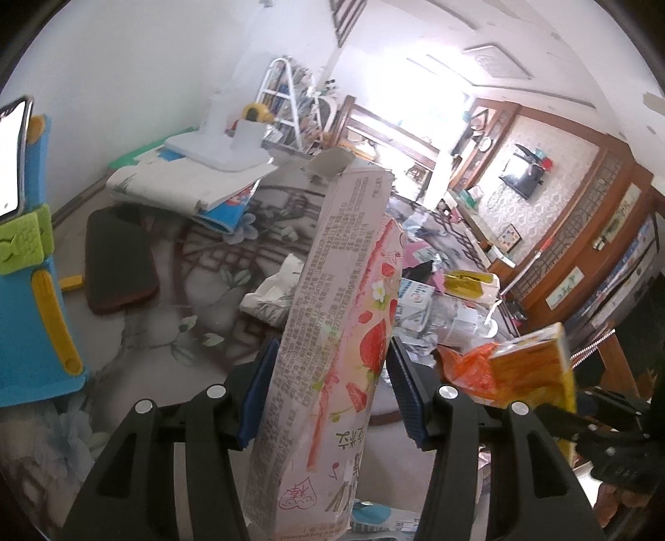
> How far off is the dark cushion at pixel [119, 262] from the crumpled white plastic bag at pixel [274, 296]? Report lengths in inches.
Close to 7.0 inches.
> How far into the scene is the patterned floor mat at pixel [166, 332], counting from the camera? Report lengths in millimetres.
189 millimetres from the camera.
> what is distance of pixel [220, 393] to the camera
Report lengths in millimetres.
I'd estimate 71 millimetres.
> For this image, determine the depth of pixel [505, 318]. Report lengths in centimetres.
It's about 48.0 centimetres away.
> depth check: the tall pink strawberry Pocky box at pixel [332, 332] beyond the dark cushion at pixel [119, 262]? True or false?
False
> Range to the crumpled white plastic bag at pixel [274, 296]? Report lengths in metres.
Approximately 0.238 metres.
